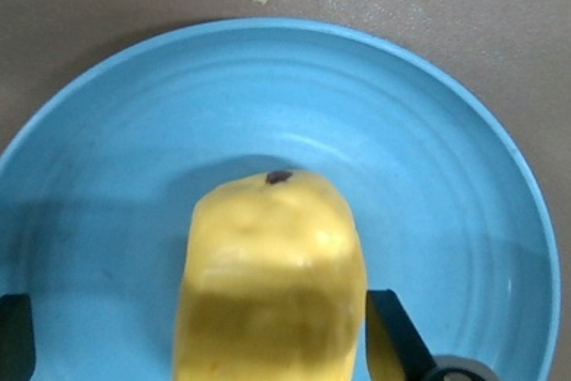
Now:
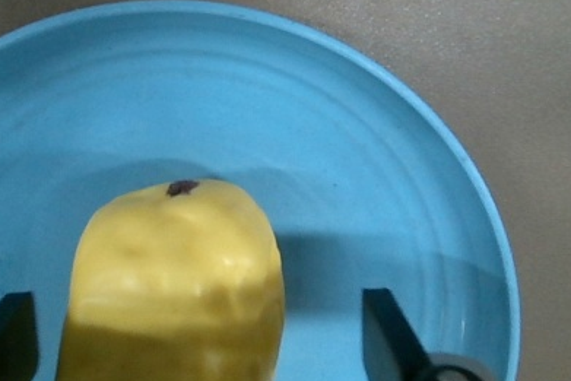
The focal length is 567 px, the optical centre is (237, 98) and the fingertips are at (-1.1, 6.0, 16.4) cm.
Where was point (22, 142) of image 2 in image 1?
[126, 140]
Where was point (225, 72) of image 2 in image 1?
[304, 78]
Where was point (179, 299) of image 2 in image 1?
[289, 269]
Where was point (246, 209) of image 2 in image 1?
[333, 195]
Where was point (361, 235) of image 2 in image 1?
[418, 219]
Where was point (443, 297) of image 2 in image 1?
[489, 272]
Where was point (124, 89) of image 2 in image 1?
[216, 94]
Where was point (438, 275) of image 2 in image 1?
[486, 253]
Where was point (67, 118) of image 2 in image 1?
[166, 119]
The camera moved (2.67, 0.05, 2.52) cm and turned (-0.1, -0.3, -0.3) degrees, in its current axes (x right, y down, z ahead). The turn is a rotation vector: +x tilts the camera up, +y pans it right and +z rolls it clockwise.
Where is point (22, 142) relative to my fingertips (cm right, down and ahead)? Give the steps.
In image 1: (126, 140)
Lens distortion: small
Corrected for the turn = (126, 140) rotated by (0.1, 0.3, 0.3) degrees = (129, 138)
Parallax in x = 129 - 22 = 107 px
Pixels from centre = 129 - 237 = -108 px
Depth = (focal length * move right - pixels from centre * move ahead) / parallax = (567 * 2.67 - (-108) * 2.52) / 107 = (1513.89 - (-272.16)) / 107 = 1786.05 / 107 = 16.7 cm
Right of the camera = (x - centre x) * depth / focal length = (22 - 237) * 16.7 / 567 = -6.3 cm
Down from the camera = (y - centre y) * depth / focal length = (142 - 98) * 16.7 / 567 = 1.3 cm
Offset = (right, down, depth) - fingertips = (-6.3, 1.3, 16.7) - (-1.1, 6.0, 16.4) = (-5.2, -4.7, 0.3) cm
Would the fingertips close on that exact spot? no
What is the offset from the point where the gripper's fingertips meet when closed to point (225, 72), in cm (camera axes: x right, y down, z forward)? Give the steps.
In image 1: (304, 78)
Lens distortion: small
Corrected for the turn = (304, 78) rotated by (0.1, 0.3, 0.3) degrees = (307, 77)
Parallax in x = 307 - 225 = 82 px
Pixels from centre = 307 - 237 = 70 px
Depth = (focal length * move right - pixels from centre * move ahead) / parallax = (567 * 2.67 - 70 * 2.52) / 82 = (1513.89 - 176.4) / 82 = 1337.49 / 82 = 16.3 cm
Right of the camera = (x - centre x) * depth / focal length = (225 - 237) * 16.3 / 567 = -0.3 cm
Down from the camera = (y - centre y) * depth / focal length = (72 - 98) * 16.3 / 567 = -0.7 cm
Offset = (right, down, depth) - fingertips = (-0.3, -0.7, 16.3) - (-1.1, 6.0, 16.4) = (0.8, -6.7, -0.1) cm
Would the fingertips close on that exact spot? no
